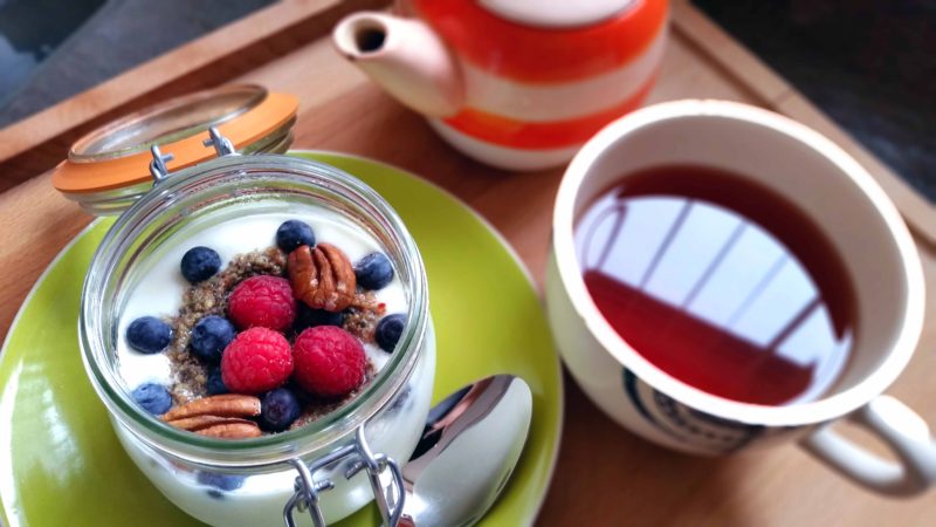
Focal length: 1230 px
Query: Tell me the distance from the viewpoint to the glass jar rim.
Result: 0.316 m
Query: From this vantage point, how far off is the glass jar lid located at (x=174, y=136)?
Result: 0.378 m
Query: So how far away from us is the raspberry located at (x=256, y=361) in this picture?
Result: 0.340 m
Query: distance from camera to the pecan nut half located at (x=322, y=276)?
Result: 0.363 m
Query: Calculate the distance from the raspberry located at (x=256, y=361) to the glass jar rim located at (x=263, y=443).
Result: 0.031 m
Query: distance from camera to the orange rubber gasket?
Result: 0.377 m
Query: How far away from the viewer does the surface at (x=838, y=183) sit?
Result: 0.378 m
